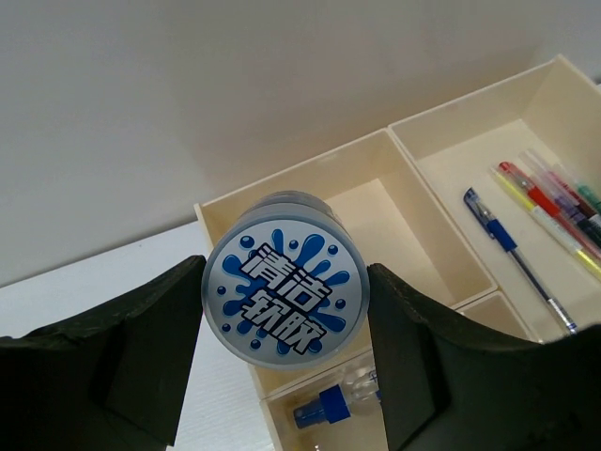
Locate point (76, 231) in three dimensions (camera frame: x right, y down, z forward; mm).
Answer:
(-195, 2, 319)

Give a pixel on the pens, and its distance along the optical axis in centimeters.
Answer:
(540, 202), 32.3 centimeters

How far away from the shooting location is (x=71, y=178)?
0.866 feet

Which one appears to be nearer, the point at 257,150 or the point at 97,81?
the point at 97,81

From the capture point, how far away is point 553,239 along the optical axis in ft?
1.03

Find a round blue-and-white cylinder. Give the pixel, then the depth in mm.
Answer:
(286, 305), 131 mm

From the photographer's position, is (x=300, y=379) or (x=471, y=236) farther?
(x=471, y=236)

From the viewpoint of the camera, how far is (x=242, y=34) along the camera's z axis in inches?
8.27

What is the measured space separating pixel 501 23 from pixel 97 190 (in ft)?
1.08

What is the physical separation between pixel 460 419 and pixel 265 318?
0.08 m

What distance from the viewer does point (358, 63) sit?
258mm

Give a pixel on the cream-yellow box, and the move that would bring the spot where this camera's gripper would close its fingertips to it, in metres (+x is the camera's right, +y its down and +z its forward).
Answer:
(300, 167), offset (0.006, -0.065, 0.142)

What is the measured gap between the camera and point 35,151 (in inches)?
9.19

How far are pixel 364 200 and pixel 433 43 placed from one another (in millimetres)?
141

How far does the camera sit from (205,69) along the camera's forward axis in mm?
222

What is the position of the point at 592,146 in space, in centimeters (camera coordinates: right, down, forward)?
(24.8, -7.0, 31.1)

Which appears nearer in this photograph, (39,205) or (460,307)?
(460,307)

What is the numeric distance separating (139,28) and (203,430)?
27.5 cm

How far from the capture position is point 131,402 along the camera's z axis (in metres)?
0.08

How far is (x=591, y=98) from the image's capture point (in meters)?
0.30
